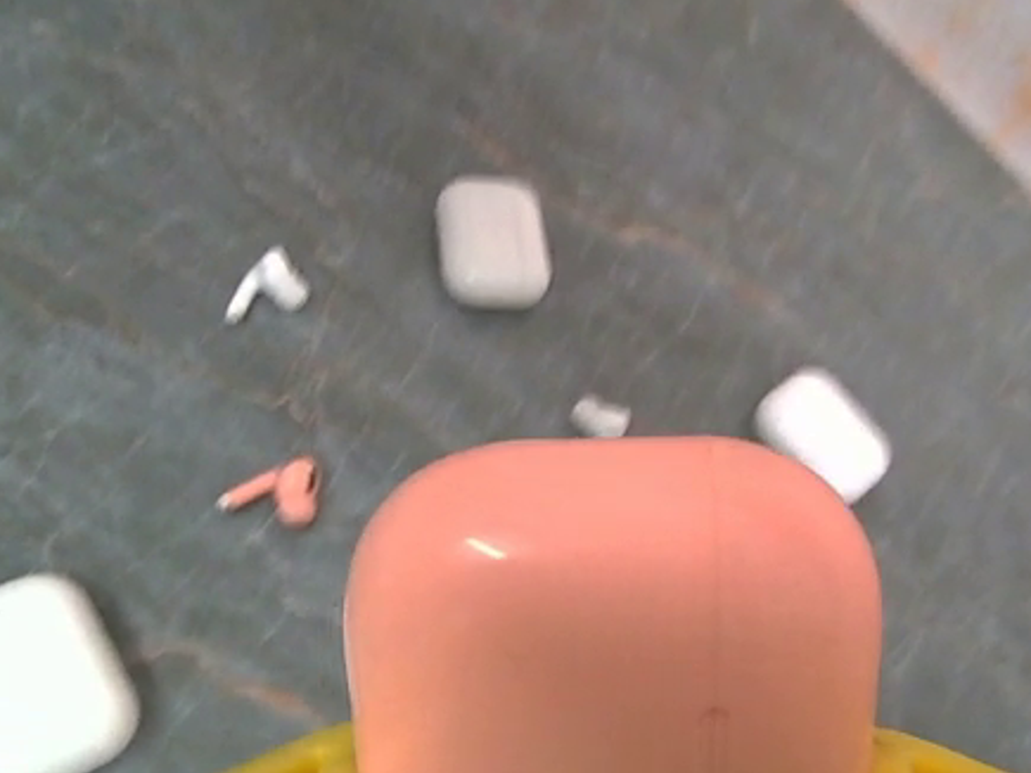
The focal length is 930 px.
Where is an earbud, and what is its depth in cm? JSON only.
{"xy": [292, 484], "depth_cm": 31.1}
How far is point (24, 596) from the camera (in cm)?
26.2
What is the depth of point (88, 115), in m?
0.36
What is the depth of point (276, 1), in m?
0.42
